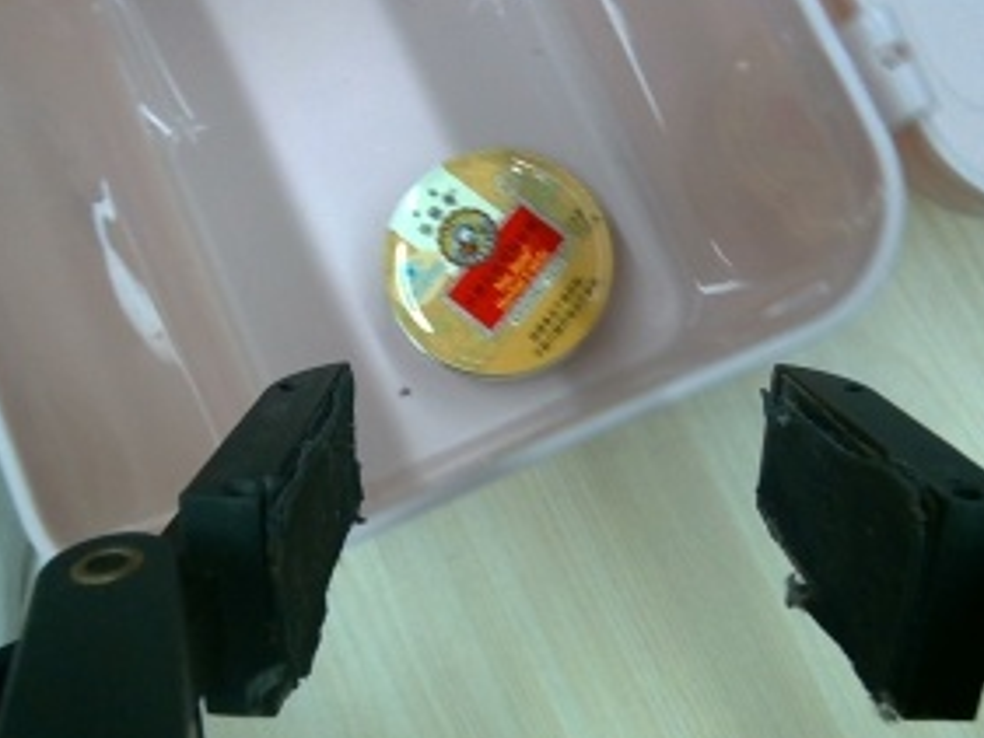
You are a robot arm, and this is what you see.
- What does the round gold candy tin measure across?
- Around 6.8 centimetres.
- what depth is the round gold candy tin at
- Around 23.1 centimetres.
